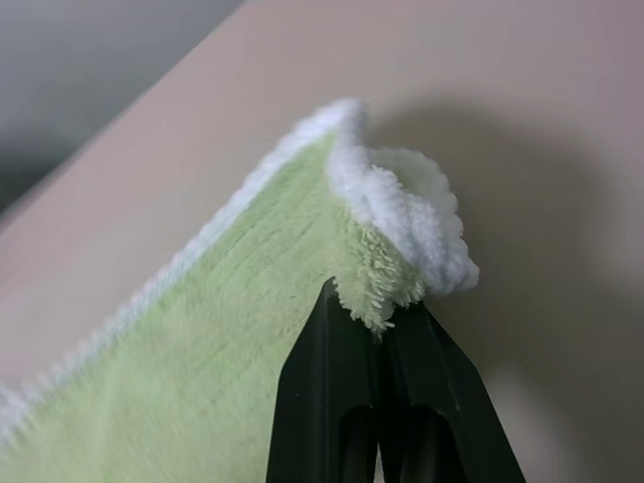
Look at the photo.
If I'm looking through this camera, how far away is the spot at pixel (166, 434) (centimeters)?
12.8 centimeters
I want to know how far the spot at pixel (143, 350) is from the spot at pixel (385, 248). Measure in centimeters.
11.7 centimeters
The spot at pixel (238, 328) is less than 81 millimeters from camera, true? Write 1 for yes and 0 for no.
0
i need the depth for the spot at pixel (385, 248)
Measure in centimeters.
7.0 centimeters
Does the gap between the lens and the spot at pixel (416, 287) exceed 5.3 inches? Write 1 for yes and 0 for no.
0
